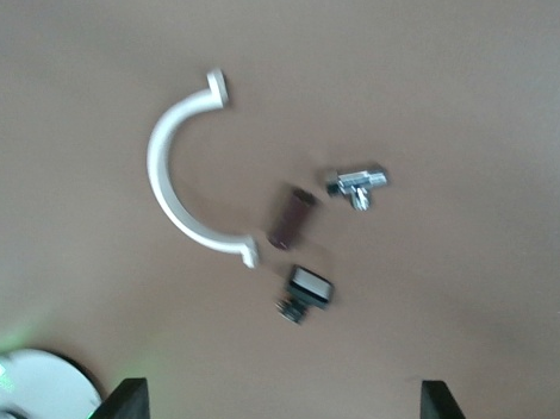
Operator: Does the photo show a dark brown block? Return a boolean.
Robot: True
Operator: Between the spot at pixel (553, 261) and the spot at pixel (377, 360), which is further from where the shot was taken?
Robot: The spot at pixel (377, 360)
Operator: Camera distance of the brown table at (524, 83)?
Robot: 40.2 centimetres
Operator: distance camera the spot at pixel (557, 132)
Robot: 41.1 centimetres
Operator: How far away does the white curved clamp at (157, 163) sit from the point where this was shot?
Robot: 48.0 centimetres
